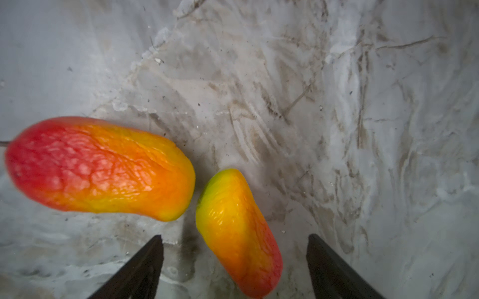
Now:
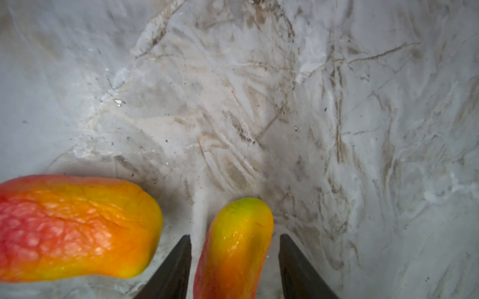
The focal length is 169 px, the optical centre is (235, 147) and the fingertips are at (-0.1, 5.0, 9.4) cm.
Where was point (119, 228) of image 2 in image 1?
[163, 170]
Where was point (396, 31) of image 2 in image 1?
[424, 23]
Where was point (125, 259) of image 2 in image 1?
[167, 199]
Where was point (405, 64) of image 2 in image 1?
[430, 57]
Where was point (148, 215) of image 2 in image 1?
[185, 165]
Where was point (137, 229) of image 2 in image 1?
[178, 174]
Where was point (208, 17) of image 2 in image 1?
out of view
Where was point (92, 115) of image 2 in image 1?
[133, 70]
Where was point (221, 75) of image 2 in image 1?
[255, 46]
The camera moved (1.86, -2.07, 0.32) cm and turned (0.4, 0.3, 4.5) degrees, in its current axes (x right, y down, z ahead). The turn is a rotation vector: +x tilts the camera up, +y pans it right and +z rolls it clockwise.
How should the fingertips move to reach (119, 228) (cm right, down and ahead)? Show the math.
In image 1: (163, 170)
Lens distortion: small
Without the rotation = (163, 170) rotated by (-0.4, -0.3, -4.5) degrees = (164, 177)
Parallax in y = 177 − 228 = -51 px
Pixels from centre = 177 − 147 = 30 px
Depth = (focal length × move down − pixels from centre × move ahead) / parallax = (169 × (-2.07) − 30 × 0.32) / (-51) = (-349.83 − 9.6) / (-51) = -359.43 / (-51) = 7.0 cm
Right of the camera ≈ -4.9 cm
Down from the camera ≈ 3.2 cm
Offset = (right, down, depth) − fingertips = (-4.9, 3.2, 7.0) − (-0.1, 5.0, 9.4) = (-4.8, -1.8, -2.4) cm
Between the fingers? no
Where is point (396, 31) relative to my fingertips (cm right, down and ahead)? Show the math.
In image 1: (424, 23)
Lens distortion: small
Without the rotation = (424, 23) rotated by (-0.4, -0.3, -4.5) degrees = (411, 11)
Parallax in y = 11 − 31 = -20 px
Pixels from centre = 11 − 147 = -136 px
Depth = (focal length × move down − pixels from centre × move ahead) / parallax = (169 × (-2.07) − (-136) × 0.32) / (-20) = (-349.83 − (-43.52)) / (-20) = -306.31 / (-20) = 15.3 cm
Right of the camera ≈ 14.7 cm
Down from the camera ≈ -9.9 cm
Offset = (right, down, depth) − fingertips = (14.7, -9.9, 15.3) − (-0.1, 5.0, 9.4) = (14.8, -14.9, 5.9) cm
Between the fingers? no
